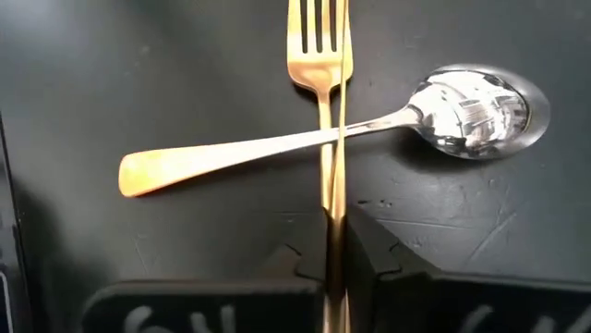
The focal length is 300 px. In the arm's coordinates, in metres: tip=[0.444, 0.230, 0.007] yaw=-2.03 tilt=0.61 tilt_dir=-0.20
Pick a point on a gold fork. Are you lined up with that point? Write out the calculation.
Gold fork: pixel (317, 72)
Spot straight below the gripper: (329, 219)
Offset right in the picture ≈ -0.002 m
Offset up in the picture ≈ 0.056 m
Picture right, in the arm's axes = (cos(yaw), sin(yaw)) = (cos(-2.03), sin(-2.03)) = (-0.443, -0.896)
Picture up, in the arm's axes = (-sin(yaw), cos(yaw)) = (0.896, -0.443)
Move = offset right × picture right + offset up × picture up = -0.002 × (-0.443, -0.896) + 0.056 × (0.896, -0.443) = (0.051, -0.023) m
Target = tip + move = (0.444, 0.230) + (0.051, -0.023) = (0.495, 0.207) m
Distance to move = √(0.051² + (-0.023)²) = 0.056 m
Lined up (within 0.02 m)? 0.056 ≥ 0.02, so no
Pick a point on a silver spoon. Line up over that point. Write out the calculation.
Silver spoon: pixel (471, 105)
Spot straight below the gripper: (329, 219)
Offset right in the picture ≈ 0.051 m
Offset up in the picture ≈ 0.037 m
Picture right, in the arm's axes = (cos(yaw), sin(yaw)) = (cos(-2.03), sin(-2.03)) = (-0.443, -0.896)
Picture up, in the arm's axes = (-sin(yaw), cos(yaw)) = (0.896, -0.443)
Move = offset right × picture right + offset up × picture up = 0.051 × (-0.443, -0.896) + 0.037 × (0.896, -0.443) = (0.011, -0.062) m
Target = tip + move = (0.444, 0.230) + (0.011, -0.062) = (0.455, 0.168) m
Distance to move = √(0.011² + (-0.062)²) = 0.063 m
Already lined up (within 0.02 m)? 0.063 ≥ 0.02, so no
